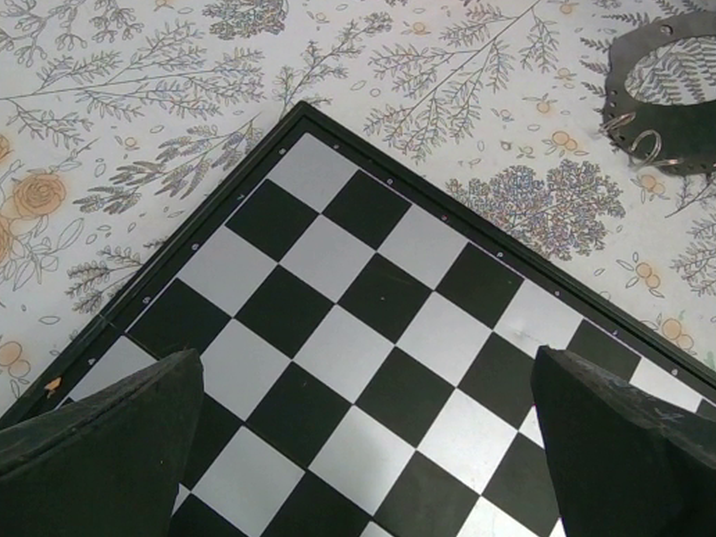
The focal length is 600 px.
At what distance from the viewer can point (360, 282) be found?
0.986ft

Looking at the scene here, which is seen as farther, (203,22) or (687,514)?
(203,22)

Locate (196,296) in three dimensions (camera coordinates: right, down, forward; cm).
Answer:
(-7.8, 1.4, 29.1)

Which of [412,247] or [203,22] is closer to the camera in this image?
[412,247]

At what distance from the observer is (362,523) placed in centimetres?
25.7

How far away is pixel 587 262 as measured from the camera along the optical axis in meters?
0.339

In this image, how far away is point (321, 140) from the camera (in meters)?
0.330

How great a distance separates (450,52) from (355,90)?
71mm

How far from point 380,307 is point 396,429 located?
6.0cm

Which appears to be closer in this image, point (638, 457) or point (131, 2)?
point (638, 457)

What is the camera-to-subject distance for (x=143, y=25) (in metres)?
0.376

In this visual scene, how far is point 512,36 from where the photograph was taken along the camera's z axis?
1.309 ft

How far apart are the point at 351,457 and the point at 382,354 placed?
0.165 feet

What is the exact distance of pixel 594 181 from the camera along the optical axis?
0.361 meters

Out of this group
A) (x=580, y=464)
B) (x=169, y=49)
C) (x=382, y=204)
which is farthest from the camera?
(x=169, y=49)

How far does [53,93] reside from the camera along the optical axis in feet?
1.153

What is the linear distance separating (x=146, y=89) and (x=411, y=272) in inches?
7.64

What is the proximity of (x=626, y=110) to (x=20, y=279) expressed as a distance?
14.61 inches

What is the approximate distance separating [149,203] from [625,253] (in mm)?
272

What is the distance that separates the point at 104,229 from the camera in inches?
12.69

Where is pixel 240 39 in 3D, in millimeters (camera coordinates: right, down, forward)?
(-73, -143, 378)

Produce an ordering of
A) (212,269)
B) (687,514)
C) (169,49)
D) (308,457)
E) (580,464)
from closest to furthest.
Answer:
1. (687,514)
2. (580,464)
3. (308,457)
4. (212,269)
5. (169,49)

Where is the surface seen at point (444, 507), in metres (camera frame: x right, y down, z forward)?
(0.039, 0.107, 0.262)
